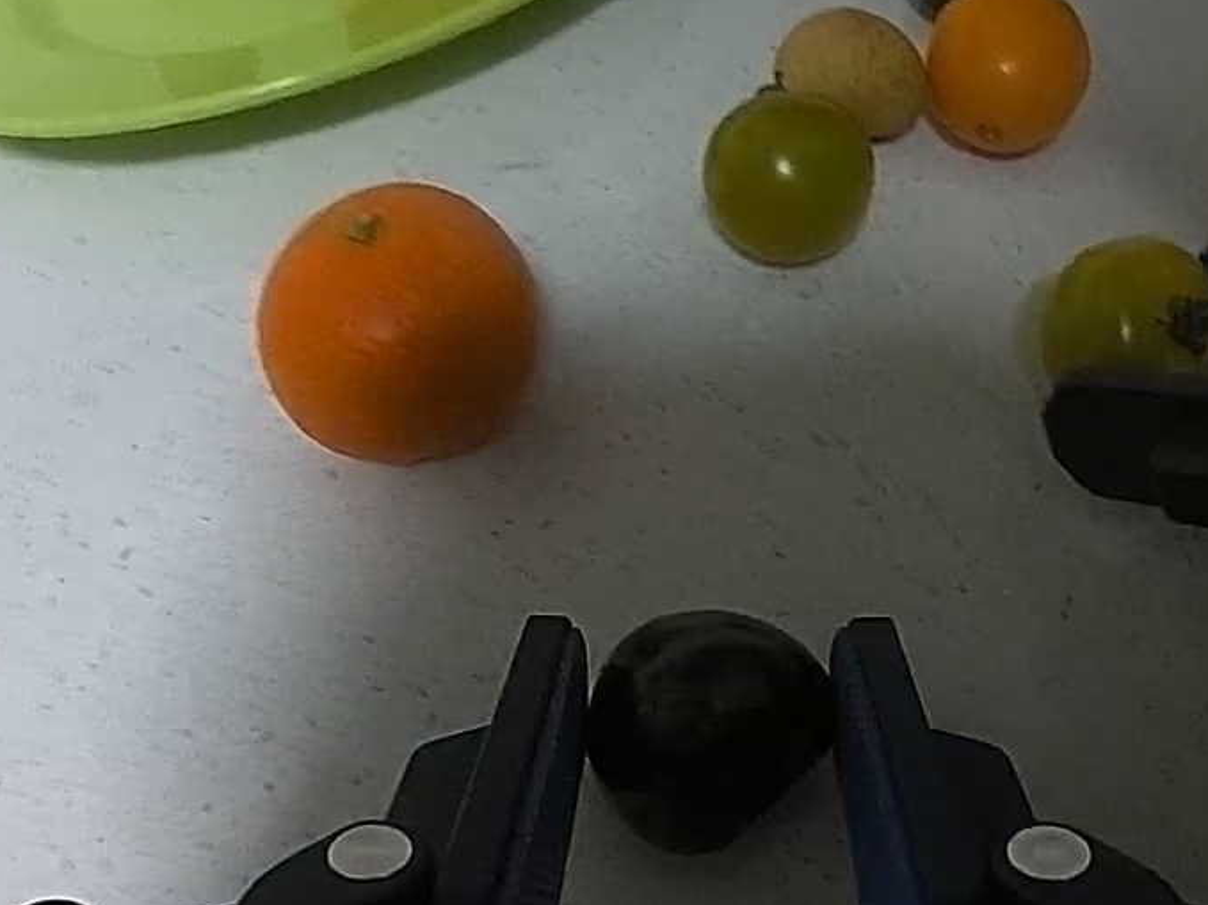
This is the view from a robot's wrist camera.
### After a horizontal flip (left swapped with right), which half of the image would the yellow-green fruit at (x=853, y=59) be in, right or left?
Left.

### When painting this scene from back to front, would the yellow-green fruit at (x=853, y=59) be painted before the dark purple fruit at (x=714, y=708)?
Yes.

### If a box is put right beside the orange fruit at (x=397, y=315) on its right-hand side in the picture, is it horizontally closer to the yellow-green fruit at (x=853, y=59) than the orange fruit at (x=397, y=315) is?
Yes.

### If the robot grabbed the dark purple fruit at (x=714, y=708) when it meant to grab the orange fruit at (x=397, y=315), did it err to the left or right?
Right.

